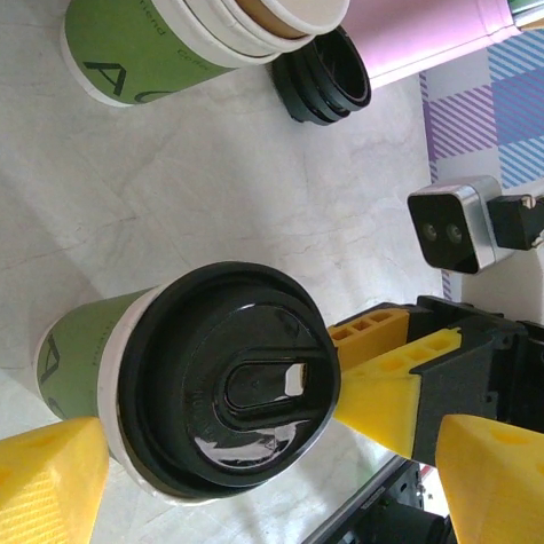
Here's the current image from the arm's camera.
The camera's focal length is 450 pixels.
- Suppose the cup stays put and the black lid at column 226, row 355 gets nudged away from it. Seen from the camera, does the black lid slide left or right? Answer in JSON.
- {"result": "right"}
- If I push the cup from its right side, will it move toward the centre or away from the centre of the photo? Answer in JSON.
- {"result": "away from the centre"}
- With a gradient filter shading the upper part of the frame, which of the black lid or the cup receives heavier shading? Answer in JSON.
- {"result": "the cup"}
